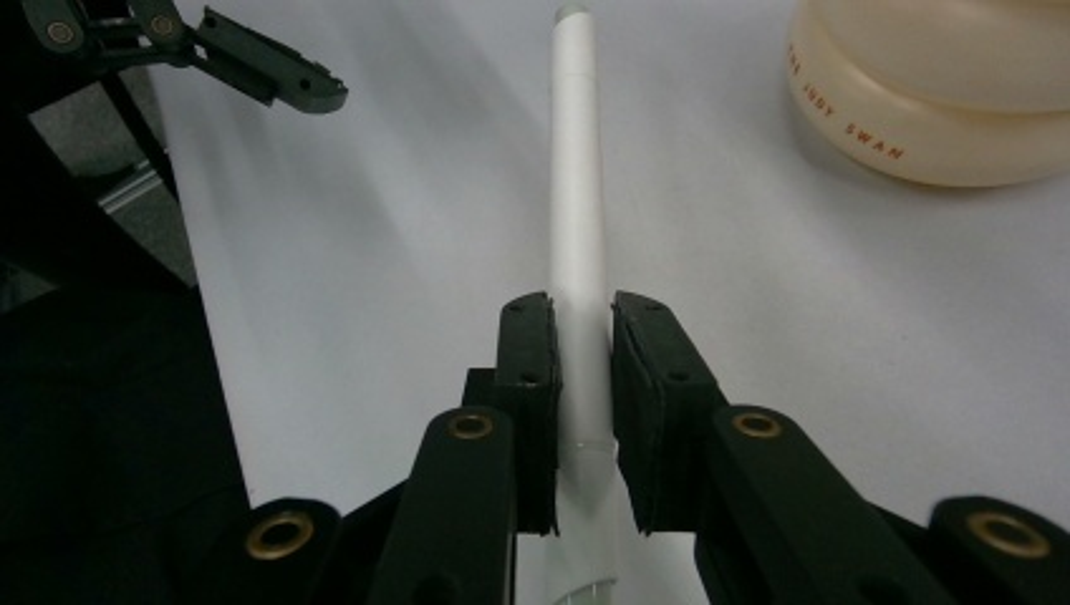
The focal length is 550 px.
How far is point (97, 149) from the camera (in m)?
1.242
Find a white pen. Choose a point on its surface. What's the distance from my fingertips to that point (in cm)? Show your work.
Where the fingertips would meet: at (577, 333), depth ≈ 11.2 cm
White pen: at (576, 190), depth ≈ 10.2 cm
Ahead = object depth − fingertip depth = 10.2 − 11.2 = -1.0 cm
Right of the fingertips ≈ -0.1 cm
Down from the fingertips ≈ -2.7 cm
Straight-line distance = √(ahead² + right² + down²) = √((-1.0)² + (-0.1)² + (-2.7)²) = 2.9 cm
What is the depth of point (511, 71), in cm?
23.4
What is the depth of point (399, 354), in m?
0.193
